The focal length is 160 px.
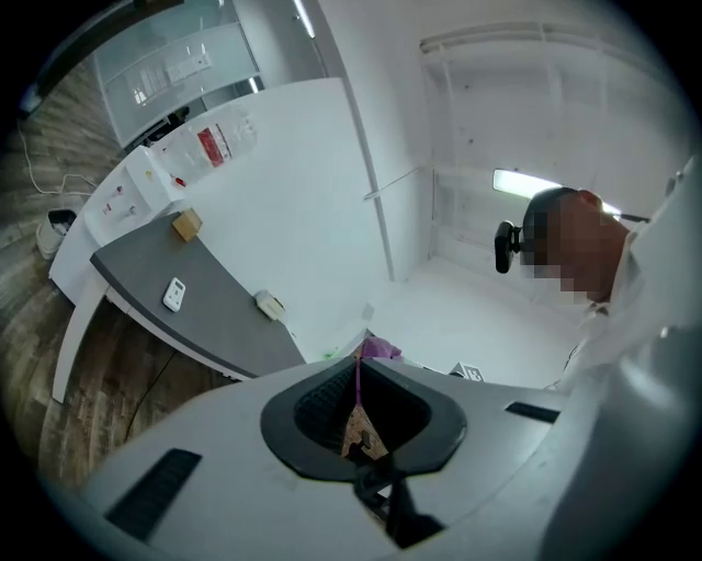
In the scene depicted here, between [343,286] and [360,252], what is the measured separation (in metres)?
0.39

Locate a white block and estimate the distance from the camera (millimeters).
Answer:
[270,306], 1083 millimeters

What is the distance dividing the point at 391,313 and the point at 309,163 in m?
1.89

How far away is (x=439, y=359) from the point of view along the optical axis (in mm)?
1611

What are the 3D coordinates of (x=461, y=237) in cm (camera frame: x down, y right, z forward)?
(-60.9, 158.2, 214.9)

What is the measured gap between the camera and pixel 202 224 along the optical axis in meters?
0.74

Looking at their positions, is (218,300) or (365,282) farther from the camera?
(365,282)

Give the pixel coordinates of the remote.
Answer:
(173, 294)

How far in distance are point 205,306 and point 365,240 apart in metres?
1.41

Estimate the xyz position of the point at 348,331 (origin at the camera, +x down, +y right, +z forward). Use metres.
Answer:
(0.690, -0.069, 2.087)

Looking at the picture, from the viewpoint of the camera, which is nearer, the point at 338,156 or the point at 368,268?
the point at 338,156

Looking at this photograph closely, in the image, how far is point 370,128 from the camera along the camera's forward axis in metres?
1.06

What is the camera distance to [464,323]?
179.4 centimetres

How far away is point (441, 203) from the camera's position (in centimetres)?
206.9

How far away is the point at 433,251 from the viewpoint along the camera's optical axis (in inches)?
102.22

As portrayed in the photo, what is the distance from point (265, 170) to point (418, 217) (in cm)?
178.7

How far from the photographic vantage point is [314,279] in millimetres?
1439

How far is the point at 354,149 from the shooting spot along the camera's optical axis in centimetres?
112.9

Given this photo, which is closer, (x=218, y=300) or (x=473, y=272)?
(x=218, y=300)
